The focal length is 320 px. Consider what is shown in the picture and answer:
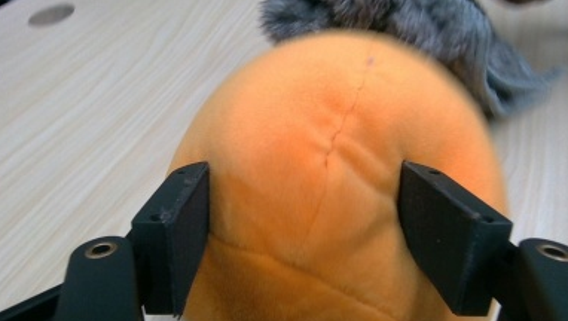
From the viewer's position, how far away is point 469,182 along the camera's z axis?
0.348 ft

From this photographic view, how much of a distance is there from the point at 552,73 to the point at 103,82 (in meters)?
0.344

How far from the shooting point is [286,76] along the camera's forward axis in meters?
0.104

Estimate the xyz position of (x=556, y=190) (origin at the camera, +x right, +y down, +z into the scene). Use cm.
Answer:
(14.7, 1.6, 17.6)

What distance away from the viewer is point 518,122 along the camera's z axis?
0.208m

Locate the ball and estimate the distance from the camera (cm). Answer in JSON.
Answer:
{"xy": [332, 134], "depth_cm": 9.6}

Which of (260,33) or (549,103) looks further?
(260,33)

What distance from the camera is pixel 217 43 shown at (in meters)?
0.291

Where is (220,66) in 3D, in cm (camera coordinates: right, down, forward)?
(-5.3, -7.9, 26.9)

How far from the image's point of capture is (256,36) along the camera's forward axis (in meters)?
0.293

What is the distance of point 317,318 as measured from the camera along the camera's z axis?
89 mm

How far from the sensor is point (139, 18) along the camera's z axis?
1.093 feet

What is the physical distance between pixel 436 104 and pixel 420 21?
0.064 meters

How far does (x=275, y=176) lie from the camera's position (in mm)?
92

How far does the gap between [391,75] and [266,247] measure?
0.065 m

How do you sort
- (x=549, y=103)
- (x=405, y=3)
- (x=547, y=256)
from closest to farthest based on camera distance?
(x=547, y=256)
(x=405, y=3)
(x=549, y=103)

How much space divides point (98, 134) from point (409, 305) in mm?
227

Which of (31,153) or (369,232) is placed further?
(31,153)
